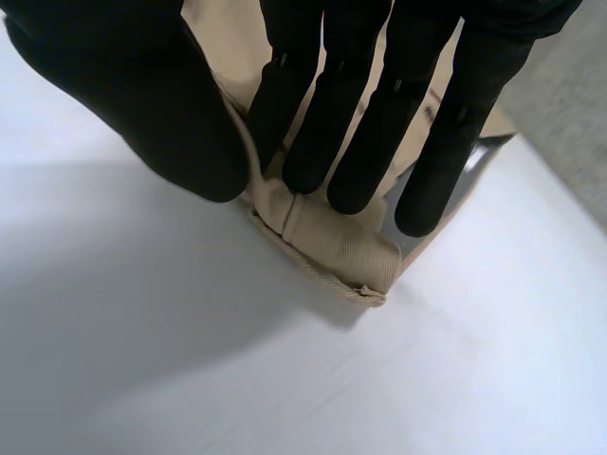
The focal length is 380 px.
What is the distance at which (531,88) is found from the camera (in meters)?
0.551

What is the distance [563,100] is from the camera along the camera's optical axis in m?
0.525

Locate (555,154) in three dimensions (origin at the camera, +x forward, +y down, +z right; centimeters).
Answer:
(54.1, -10.3, 37.3)

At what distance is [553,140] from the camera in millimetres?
541

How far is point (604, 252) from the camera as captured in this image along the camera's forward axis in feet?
1.520

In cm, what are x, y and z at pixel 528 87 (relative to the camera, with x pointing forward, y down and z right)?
(55.4, -20.5, 34.2)

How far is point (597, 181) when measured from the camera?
0.511 m

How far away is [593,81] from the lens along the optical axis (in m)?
0.499

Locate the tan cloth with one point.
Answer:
(331, 247)

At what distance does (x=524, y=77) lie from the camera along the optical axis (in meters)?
0.555

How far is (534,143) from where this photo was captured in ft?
1.833
